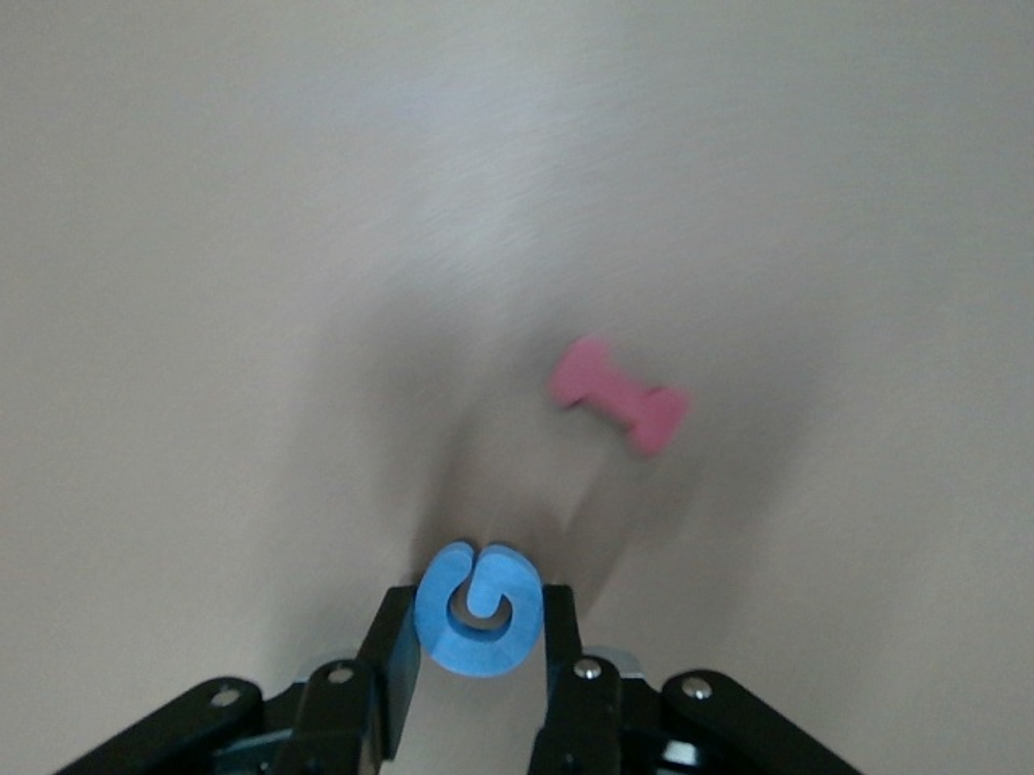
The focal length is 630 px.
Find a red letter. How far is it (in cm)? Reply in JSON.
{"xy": [621, 396], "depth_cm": 15.1}
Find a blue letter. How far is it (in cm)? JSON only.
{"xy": [479, 611], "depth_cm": 14.6}
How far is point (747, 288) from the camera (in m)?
0.151
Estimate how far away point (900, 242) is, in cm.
14.9
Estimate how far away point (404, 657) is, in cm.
13.9
